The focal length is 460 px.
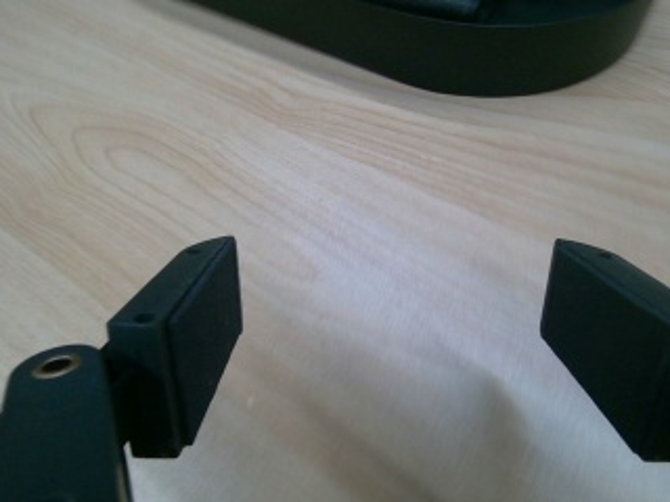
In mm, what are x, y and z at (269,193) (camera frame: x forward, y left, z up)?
(161, 23, 20)

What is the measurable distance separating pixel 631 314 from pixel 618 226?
8.3 cm

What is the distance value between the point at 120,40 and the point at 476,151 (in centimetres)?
17.9

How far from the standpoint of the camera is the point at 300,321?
0.13m

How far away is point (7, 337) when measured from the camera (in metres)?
0.14

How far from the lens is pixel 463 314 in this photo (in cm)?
12.9

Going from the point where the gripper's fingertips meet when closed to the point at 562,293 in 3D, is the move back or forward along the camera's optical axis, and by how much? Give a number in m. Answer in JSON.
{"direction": "back", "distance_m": 0.022}

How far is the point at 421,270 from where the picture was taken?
139 mm

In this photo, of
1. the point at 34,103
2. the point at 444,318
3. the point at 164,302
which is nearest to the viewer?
the point at 164,302

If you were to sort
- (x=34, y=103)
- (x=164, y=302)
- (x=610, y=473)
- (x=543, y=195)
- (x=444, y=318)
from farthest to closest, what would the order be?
(x=34, y=103)
(x=543, y=195)
(x=444, y=318)
(x=610, y=473)
(x=164, y=302)

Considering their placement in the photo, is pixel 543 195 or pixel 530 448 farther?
pixel 543 195

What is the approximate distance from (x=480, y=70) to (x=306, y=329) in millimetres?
118

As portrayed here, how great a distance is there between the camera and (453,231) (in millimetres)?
146

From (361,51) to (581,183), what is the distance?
0.335 feet

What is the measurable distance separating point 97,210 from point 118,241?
0.02m

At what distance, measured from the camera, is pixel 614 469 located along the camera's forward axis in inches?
4.11

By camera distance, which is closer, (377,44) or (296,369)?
(296,369)

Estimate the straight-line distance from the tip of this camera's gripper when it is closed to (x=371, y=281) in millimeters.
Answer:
27

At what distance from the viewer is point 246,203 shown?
16.0 cm

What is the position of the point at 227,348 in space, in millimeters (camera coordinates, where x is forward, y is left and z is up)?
(92, 21, -19)

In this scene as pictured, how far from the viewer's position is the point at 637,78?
17.9cm

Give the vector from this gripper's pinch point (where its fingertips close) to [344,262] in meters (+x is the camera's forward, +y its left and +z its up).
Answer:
(0.031, 0.011, 0.003)

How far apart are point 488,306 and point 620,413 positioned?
57 mm

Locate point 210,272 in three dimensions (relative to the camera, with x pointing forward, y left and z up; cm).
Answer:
(8.4, 2.3, -0.4)

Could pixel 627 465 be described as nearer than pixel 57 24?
Yes

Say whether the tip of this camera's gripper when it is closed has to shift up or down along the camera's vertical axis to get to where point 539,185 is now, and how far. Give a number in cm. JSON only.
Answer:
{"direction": "up", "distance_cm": 2.9}

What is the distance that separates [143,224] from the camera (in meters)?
0.16
